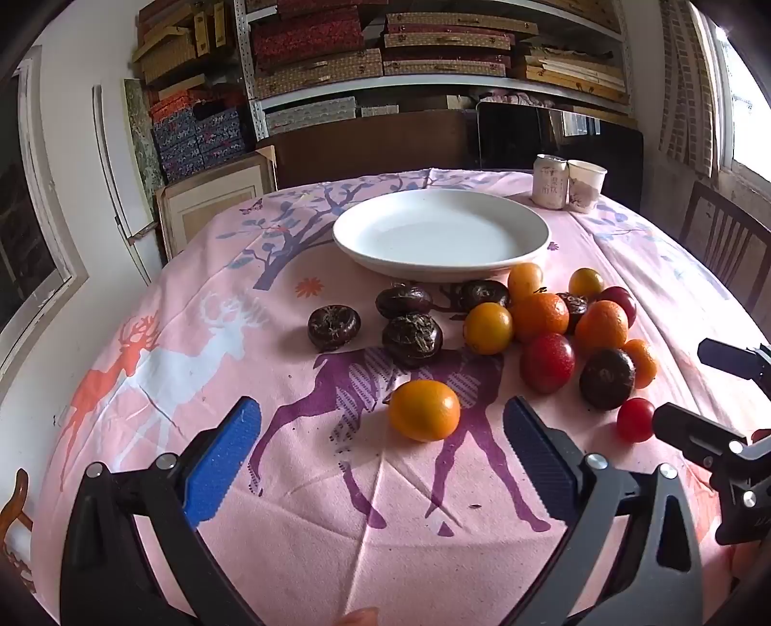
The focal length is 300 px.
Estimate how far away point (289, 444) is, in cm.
16.8
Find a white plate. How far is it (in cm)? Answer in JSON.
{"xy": [429, 235], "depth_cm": 35.9}
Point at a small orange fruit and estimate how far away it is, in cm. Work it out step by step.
Pixel: (488, 327)
Edge pixels: (488, 302), (488, 354)
Size in the image = 354 - 302 = 52 px
Real size ~ 3.6 cm
Distance = focal length * real size / size in the image = 300 * 3.6 / 52 = 20.8 cm
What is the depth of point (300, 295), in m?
0.295
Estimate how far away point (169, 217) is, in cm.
109.1
